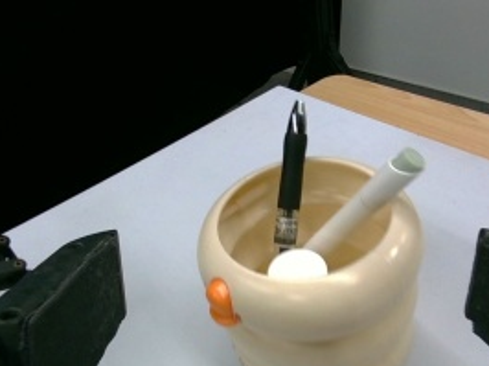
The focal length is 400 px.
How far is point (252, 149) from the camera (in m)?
0.414
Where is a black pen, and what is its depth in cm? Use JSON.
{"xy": [295, 140], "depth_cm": 18.9}
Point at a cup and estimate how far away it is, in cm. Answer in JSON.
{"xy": [320, 330], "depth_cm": 15.1}
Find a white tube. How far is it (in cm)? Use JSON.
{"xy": [401, 170], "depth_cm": 15.2}
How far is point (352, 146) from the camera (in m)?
0.382
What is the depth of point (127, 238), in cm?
34.8
